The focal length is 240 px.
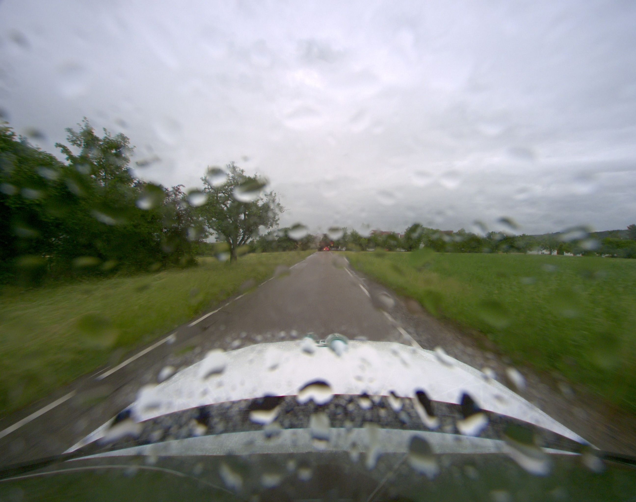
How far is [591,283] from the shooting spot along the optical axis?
6.95 m

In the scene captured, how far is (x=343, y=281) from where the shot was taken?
11103 millimetres

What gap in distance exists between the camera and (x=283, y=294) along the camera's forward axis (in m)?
8.07

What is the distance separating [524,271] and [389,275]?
226 inches

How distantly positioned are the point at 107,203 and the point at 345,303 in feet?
48.5

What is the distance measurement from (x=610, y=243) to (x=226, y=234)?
395ft

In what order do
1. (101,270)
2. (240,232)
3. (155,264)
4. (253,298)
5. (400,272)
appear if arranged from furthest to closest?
1. (240,232)
2. (155,264)
3. (101,270)
4. (400,272)
5. (253,298)

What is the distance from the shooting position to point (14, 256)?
990cm

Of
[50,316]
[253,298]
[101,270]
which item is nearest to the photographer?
[50,316]

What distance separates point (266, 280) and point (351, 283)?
4300mm

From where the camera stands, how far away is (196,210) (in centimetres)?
1776

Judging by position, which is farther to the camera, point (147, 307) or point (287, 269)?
point (287, 269)

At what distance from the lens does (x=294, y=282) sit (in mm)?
10545

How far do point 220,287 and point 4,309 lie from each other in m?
5.16

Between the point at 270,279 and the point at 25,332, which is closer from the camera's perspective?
the point at 25,332

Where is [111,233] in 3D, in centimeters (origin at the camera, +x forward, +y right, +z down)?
(1285, -1139, -88)

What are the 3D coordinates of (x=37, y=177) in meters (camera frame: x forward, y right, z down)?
(7.43, -8.91, -2.24)

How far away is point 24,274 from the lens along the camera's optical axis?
989cm

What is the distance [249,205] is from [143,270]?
27.1 feet

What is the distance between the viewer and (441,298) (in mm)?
5707

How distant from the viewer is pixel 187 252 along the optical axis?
1919 cm

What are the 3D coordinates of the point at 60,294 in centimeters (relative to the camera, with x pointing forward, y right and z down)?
(791, -871, 148)
